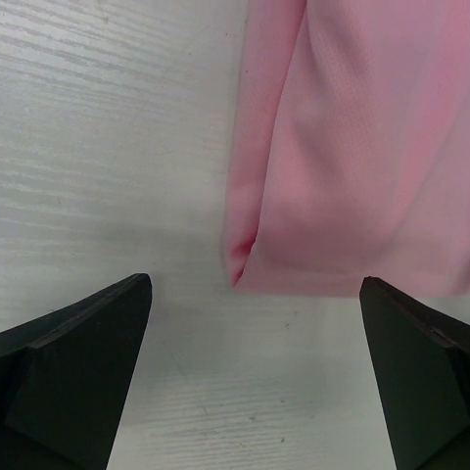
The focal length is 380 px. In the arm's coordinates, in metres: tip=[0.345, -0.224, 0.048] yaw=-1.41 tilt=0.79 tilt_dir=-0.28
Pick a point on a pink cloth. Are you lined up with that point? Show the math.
Pink cloth: pixel (394, 117)
Where the gripper would land if lowered vertically: (240, 273)
Gap right in the picture ≈ 0.053 m
Gap up in the picture ≈ 0.064 m
Picture right, in the arm's axes = (cos(yaw), sin(yaw)) = (cos(-1.41), sin(-1.41)) = (0.160, -0.987)
Picture up, in the arm's axes = (-sin(yaw), cos(yaw)) = (0.987, 0.160)
Move = gap right * picture right + gap up * picture up = 0.053 * (0.160, -0.987) + 0.064 * (0.987, 0.160) = (0.072, -0.042) m
Goal = tip + move = (0.345, -0.224) + (0.072, -0.042) = (0.417, -0.266) m
Length of the move = sqrt(0.072^2 + (-0.042)^2) = 0.083 m
Lined up (within 0.02 m)? 0.083 >= 0.02, so no
